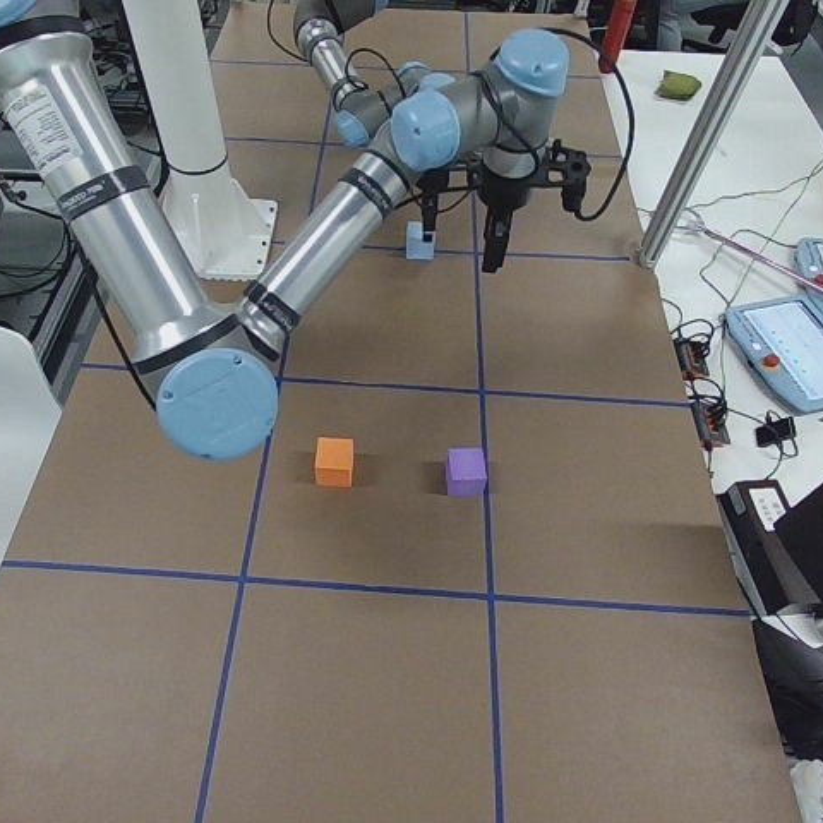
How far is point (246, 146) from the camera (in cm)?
169.6
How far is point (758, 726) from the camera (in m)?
0.897
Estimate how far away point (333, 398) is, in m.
1.219
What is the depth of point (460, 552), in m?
1.044
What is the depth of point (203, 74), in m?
1.137
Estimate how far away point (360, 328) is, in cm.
132.6
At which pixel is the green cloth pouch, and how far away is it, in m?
(674, 84), 2.018 m
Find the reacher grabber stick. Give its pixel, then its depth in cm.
(691, 220), 168.0 cm
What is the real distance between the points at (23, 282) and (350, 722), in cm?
215.7
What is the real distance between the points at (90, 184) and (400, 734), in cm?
79.5
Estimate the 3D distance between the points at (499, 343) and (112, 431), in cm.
77.9
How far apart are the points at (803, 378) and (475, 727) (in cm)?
103.8
